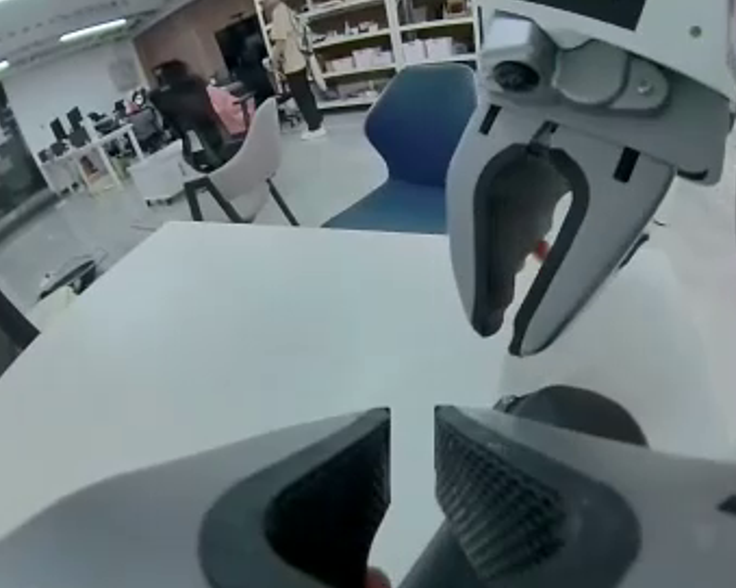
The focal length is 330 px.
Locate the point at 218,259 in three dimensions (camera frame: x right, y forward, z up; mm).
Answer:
(-164, 345, 35)

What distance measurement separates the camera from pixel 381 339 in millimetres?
227

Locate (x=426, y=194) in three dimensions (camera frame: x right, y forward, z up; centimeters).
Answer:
(19.8, 106.4, 34.0)

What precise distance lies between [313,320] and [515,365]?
149 mm

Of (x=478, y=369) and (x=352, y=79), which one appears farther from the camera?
(x=352, y=79)

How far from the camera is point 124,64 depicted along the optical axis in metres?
4.574

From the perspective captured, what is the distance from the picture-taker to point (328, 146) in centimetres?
330.4

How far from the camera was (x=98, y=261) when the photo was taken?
2434mm

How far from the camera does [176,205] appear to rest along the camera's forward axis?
2.926 m

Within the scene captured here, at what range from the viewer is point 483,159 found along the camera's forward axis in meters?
0.136

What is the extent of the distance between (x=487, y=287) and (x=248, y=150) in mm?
1183

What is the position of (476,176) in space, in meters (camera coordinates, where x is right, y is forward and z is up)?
(0.051, 0.141, 0.055)

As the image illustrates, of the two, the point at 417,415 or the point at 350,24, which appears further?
the point at 350,24

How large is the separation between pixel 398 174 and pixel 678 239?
1758 mm

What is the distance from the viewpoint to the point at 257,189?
124.9cm

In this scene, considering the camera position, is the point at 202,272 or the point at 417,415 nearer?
the point at 417,415

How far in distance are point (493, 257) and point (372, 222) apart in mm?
896

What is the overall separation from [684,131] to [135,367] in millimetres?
371

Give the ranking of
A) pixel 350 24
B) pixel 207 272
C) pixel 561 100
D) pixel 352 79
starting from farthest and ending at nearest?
pixel 352 79 → pixel 350 24 → pixel 207 272 → pixel 561 100

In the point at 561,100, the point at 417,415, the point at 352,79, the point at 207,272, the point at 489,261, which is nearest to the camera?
the point at 561,100

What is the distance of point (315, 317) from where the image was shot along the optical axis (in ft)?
0.834

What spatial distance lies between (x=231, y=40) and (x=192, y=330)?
231.74 inches

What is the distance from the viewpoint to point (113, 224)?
9.816ft
